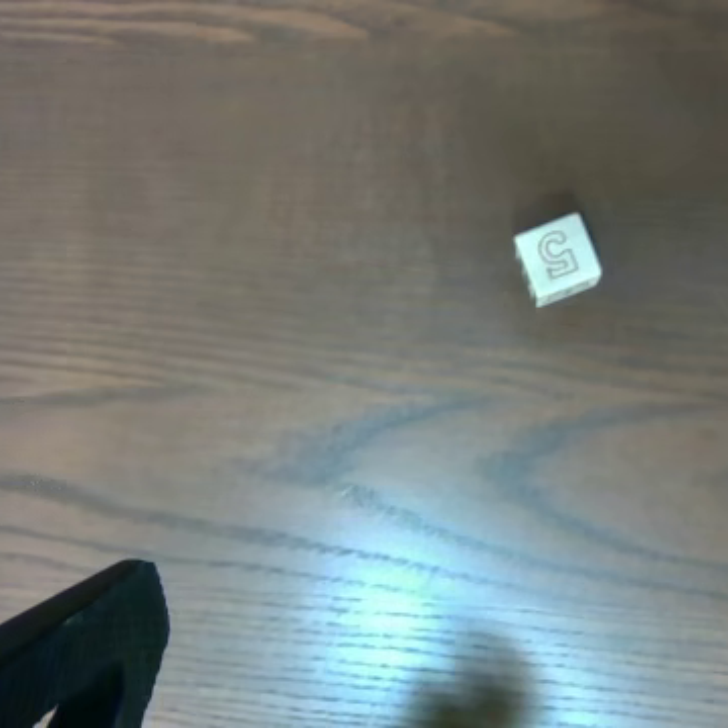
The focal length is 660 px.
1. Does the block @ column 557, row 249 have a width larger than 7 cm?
Nope
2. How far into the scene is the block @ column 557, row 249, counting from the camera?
28.4 cm
